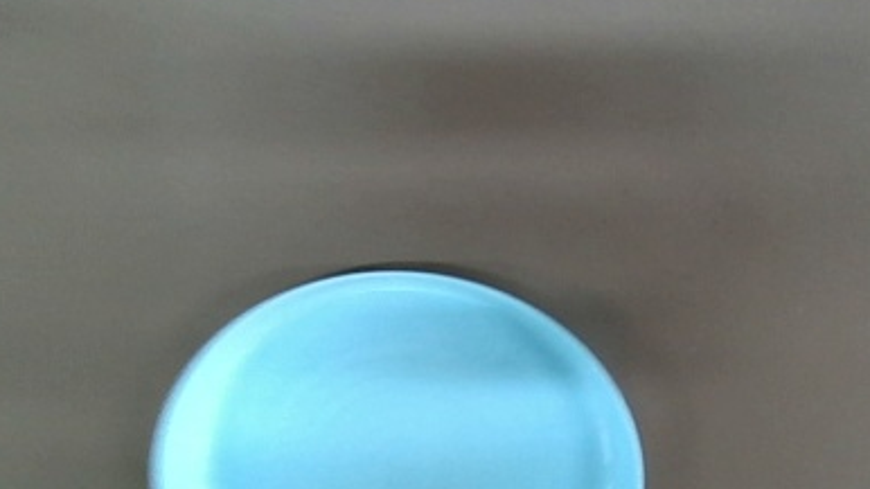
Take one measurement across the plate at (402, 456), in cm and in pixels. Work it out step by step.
Real size ≈ 19.1 cm
Edges: (152, 479), (643, 479)
Size in the image = 643 − 152 = 491 px
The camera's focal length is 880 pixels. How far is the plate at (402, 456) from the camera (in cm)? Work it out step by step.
Depth = focal length × real size ÷ size in the image = 880 × 19.1 ÷ 491 = 34.2 cm
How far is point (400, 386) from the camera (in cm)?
33.6
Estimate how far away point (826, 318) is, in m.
0.334
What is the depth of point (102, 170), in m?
0.308
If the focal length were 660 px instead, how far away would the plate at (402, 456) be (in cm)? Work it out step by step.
Depth = focal length × real size ÷ size in the image = 660 × 19.1 ÷ 491 = 25.7 cm
